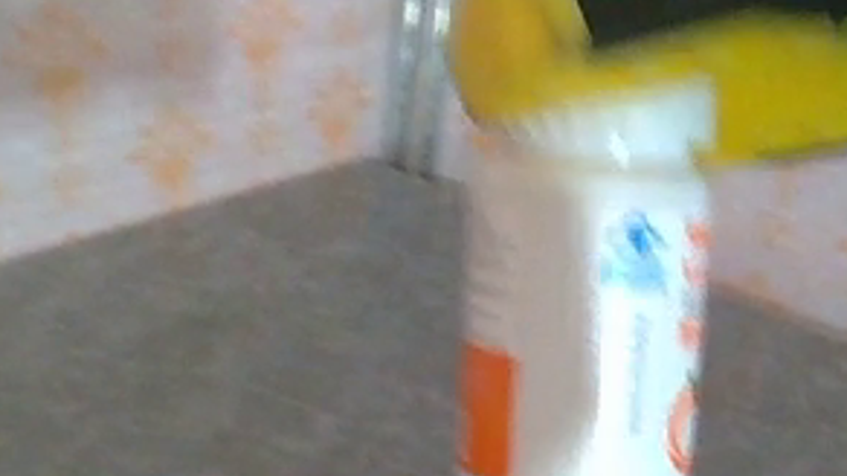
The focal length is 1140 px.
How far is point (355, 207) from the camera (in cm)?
71.3
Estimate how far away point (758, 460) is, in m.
0.513
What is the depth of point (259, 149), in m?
0.718
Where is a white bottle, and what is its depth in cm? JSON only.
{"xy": [587, 193], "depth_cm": 18.6}
